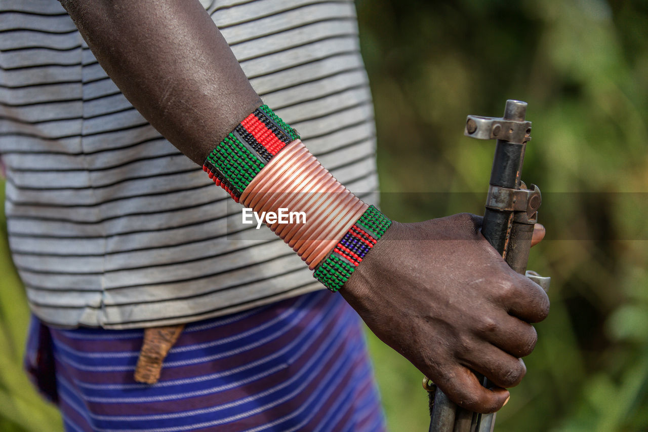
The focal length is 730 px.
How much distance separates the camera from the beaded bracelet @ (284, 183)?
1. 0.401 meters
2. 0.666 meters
2. 0.666 meters
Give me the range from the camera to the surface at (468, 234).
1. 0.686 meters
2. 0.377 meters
1. 0.686 meters
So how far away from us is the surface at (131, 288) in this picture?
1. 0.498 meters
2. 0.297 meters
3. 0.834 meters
3. 0.834 meters
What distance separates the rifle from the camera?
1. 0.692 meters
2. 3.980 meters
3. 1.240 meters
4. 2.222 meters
1. 0.692 meters
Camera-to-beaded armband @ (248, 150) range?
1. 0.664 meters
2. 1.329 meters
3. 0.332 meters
1. 0.664 meters
